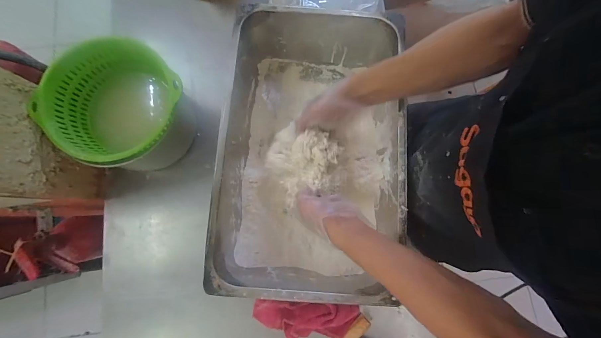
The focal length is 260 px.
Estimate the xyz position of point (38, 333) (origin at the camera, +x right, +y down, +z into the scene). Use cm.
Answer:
(-141.6, 88.8, 142.2)

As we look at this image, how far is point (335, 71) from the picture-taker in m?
0.650

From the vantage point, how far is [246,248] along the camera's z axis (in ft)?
1.820

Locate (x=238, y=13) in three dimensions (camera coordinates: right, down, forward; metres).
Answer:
(-0.120, -0.300, 0.509)

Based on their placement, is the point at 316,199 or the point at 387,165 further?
the point at 387,165

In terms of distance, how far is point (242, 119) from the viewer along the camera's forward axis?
0.568m

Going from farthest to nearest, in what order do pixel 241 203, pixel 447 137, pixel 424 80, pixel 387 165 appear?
pixel 241 203 → pixel 387 165 → pixel 424 80 → pixel 447 137

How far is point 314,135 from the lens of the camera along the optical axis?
47.0 cm

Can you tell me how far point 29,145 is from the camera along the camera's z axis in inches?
17.44

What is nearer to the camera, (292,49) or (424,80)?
(424,80)

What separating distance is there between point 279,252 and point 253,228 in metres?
0.076

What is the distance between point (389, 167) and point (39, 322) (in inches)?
80.85

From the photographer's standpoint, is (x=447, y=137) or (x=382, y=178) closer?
(x=447, y=137)

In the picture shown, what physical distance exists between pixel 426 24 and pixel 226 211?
4.152 feet

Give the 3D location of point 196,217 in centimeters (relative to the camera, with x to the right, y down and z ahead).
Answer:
(-25.3, 11.9, 63.8)

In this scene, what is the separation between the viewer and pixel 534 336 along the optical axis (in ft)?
0.909

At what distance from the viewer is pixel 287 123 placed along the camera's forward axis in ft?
2.090

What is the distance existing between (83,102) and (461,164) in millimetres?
666

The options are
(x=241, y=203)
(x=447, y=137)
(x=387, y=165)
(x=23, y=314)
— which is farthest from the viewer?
(x=23, y=314)

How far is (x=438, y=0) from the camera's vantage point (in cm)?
115.0

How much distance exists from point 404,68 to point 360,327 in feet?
1.615

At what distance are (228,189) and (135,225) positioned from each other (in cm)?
27.4

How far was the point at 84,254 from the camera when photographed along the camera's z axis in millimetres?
664
